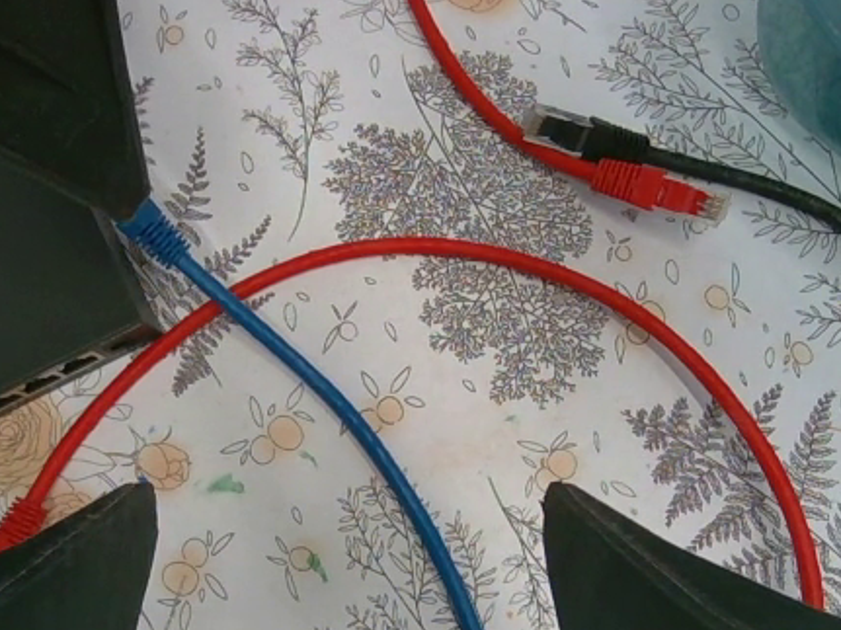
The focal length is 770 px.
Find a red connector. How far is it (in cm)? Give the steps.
Location: (646, 188)
Endpoints: (596, 170), (724, 213)
Size in the image = √((724 - 596)² + (213 - 170)²) = 135 px
Actual size ≈ 4.3 cm
Depth = focal length × actual size / size in the image = 770 × 4.3 / 135 = 24.5 cm
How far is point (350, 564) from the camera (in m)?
0.259
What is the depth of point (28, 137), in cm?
17.4
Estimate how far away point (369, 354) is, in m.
0.268
